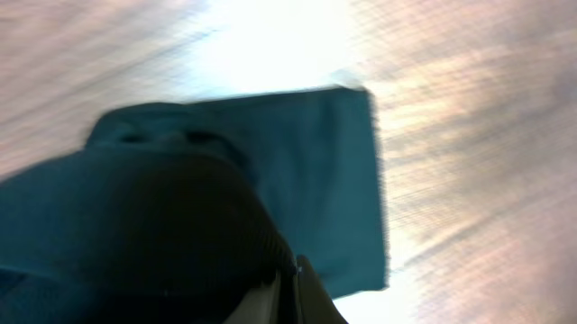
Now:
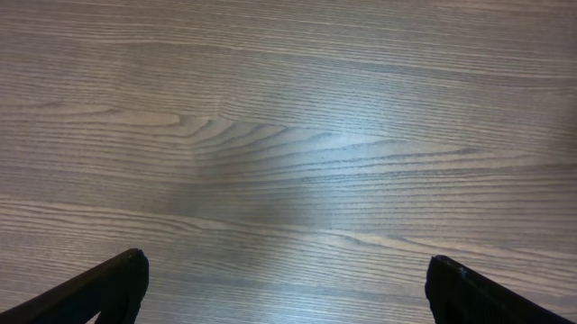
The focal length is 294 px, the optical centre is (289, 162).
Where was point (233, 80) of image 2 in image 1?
out of view
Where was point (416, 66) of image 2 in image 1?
out of view
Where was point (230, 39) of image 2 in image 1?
out of view
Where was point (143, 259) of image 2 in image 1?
on the gripper
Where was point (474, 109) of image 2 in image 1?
out of view
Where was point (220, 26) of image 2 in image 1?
out of view
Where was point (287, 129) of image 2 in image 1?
[13, 23]
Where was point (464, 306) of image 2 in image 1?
on the gripper
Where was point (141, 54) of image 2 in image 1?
out of view
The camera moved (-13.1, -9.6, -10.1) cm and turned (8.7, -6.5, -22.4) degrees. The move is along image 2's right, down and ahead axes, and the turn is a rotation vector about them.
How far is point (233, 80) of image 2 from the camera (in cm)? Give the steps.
Match in image 1: out of view, so can't triangulate
Depth by eye ≈ 36.1 cm
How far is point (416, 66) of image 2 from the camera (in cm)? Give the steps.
Match in image 1: out of view, so can't triangulate
Depth by eye ≈ 36.5 cm
